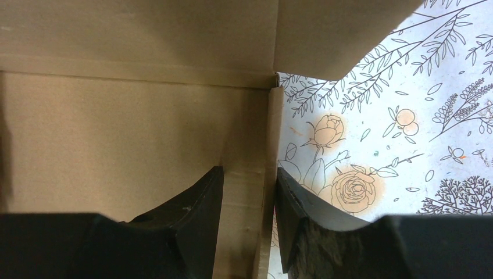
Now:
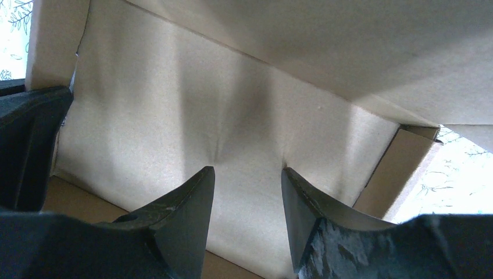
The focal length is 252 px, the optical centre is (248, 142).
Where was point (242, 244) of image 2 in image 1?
hidden
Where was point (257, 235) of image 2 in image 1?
hidden
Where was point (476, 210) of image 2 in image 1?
[371, 152]
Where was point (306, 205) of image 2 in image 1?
on the gripper
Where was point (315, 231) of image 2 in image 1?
on the gripper
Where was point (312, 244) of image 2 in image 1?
on the gripper
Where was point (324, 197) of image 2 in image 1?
on the gripper
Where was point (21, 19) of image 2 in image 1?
out of view
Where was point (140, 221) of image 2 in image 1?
on the gripper
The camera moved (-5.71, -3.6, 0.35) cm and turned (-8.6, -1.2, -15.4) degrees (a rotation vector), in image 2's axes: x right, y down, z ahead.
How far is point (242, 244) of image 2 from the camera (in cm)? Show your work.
Same point in image 1: hidden, so can't triangulate
Depth by eye ~ 17.1 cm
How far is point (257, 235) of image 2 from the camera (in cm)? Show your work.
Same point in image 1: hidden, so can't triangulate
Depth by eye ~ 16.8 cm
